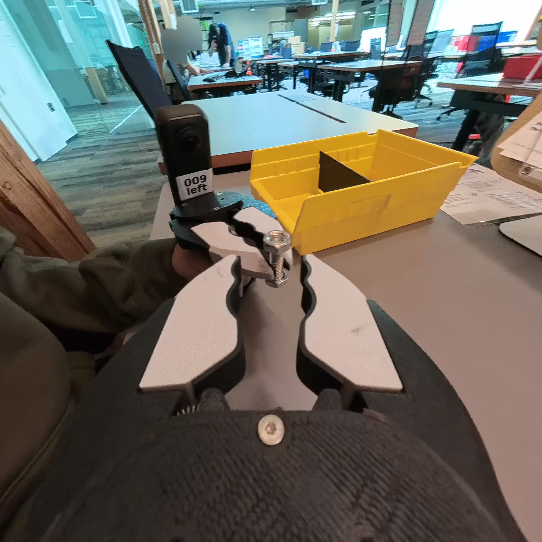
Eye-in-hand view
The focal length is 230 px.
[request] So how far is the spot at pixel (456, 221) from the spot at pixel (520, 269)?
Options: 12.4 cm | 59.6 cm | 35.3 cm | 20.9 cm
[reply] 12.4 cm
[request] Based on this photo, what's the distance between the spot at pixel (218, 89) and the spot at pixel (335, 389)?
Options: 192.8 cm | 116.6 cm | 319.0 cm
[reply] 319.0 cm
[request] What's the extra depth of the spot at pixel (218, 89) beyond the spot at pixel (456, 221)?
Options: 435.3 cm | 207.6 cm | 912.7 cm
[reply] 207.6 cm
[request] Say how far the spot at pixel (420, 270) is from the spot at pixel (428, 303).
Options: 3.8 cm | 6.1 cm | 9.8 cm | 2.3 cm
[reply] 6.1 cm
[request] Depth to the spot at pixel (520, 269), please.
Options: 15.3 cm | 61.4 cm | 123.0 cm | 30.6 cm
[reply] 30.6 cm
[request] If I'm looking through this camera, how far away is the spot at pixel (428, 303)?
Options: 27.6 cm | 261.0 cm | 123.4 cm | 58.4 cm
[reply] 27.6 cm
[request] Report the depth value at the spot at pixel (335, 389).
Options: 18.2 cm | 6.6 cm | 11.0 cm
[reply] 6.6 cm
